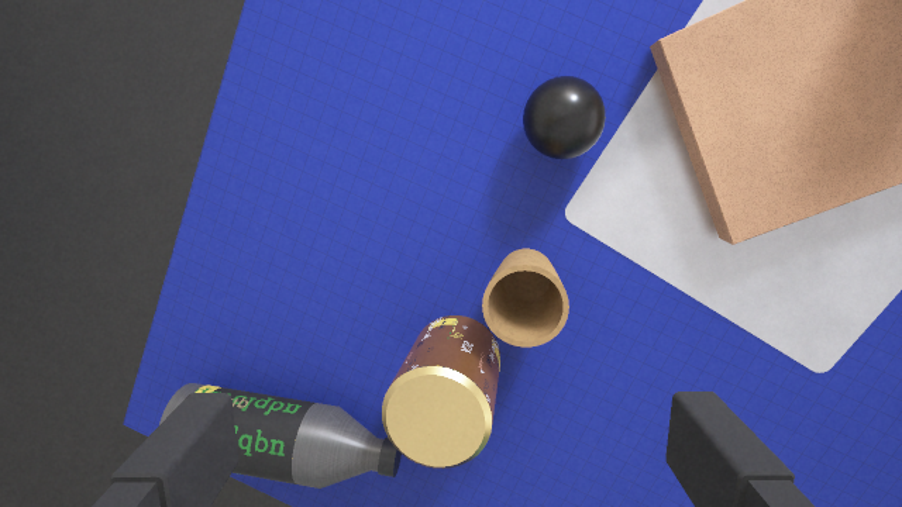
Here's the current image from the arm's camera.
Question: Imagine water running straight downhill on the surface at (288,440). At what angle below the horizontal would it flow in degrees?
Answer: 34 degrees.

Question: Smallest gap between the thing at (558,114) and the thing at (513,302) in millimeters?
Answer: 71 mm.

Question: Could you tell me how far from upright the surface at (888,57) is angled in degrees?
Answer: 90 degrees.

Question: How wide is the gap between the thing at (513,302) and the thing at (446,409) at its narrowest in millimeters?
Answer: 26 mm.

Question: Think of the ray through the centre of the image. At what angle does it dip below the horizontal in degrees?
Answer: 75 degrees.

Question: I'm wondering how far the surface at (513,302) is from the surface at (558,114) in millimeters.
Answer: 149 mm.

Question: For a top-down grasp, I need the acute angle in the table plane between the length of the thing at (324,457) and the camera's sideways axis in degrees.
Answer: 5 degrees.

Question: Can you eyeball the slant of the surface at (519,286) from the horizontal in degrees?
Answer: 0 degrees.

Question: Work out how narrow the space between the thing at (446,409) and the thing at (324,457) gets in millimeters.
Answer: 43 mm.

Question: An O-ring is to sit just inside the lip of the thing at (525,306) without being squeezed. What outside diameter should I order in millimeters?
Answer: 49 mm.

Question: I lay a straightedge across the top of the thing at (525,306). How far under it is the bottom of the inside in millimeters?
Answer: 74 mm.

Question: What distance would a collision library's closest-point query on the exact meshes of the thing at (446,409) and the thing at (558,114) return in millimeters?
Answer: 144 mm.

